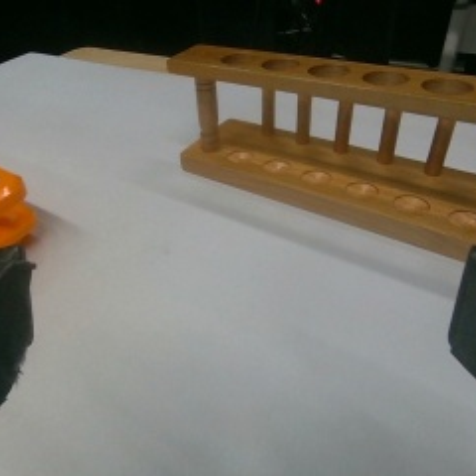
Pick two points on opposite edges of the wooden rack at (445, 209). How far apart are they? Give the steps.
True span ≈ 9.1 cm
Edge pixels: (377, 231), (395, 67)
Span in the image = √((395 - 377)² + (231 - 67)²) = 165 px
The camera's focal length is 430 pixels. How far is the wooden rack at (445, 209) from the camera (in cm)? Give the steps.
Distance = focal length × true span / span in the image = 430 × 9.1 / 165 = 23.7 cm
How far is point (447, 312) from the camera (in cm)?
20.9
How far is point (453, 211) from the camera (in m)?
0.24
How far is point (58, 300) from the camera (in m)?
0.25
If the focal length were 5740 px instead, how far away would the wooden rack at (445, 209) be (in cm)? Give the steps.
Distance = focal length × true span / span in the image = 5740 × 9.1 / 165 = 316.6 cm
